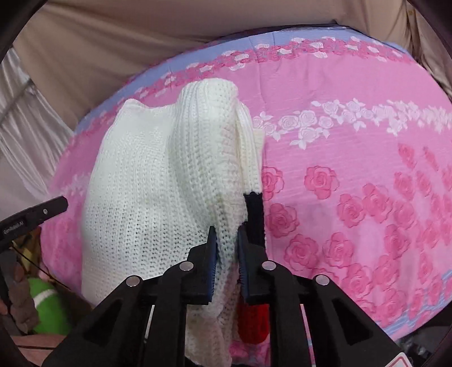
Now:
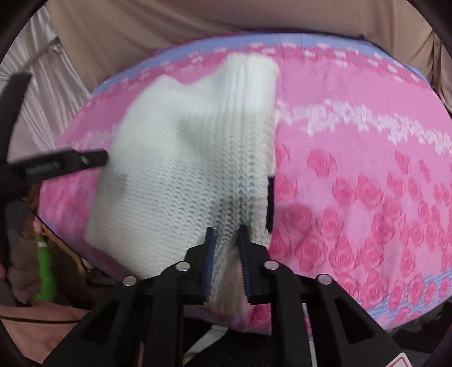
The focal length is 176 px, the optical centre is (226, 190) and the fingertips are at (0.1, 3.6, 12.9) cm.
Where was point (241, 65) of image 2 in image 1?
[195, 88]
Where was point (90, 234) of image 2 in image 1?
[85, 288]
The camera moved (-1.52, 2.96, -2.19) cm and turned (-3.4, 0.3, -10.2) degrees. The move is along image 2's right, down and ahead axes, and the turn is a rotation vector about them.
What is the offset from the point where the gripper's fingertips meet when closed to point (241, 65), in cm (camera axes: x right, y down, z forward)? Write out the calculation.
In image 1: (195, 88)
Lens distortion: too large to triangulate
Estimated depth ≈ 14.5 cm
Right of the camera ≈ 1.5 cm
Down from the camera ≈ -12.8 cm
Offset = (right, down, depth) − fingertips = (1.5, -12.8, 14.5) − (0.1, 3.6, 12.9) = (1.4, -16.4, 1.6) cm
Would closing now pinch that exact spot? no
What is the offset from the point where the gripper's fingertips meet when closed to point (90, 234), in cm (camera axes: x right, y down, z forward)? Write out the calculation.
In image 1: (85, 288)
Lens distortion: too large to triangulate
Estimated depth ≈ 15.8 cm
Right of the camera ≈ -16.3 cm
Down from the camera ≈ 5.3 cm
Offset = (right, down, depth) − fingertips = (-16.3, 5.3, 15.8) − (0.1, 3.6, 12.9) = (-16.4, 1.7, 2.9) cm
Would closing now pinch that exact spot? no
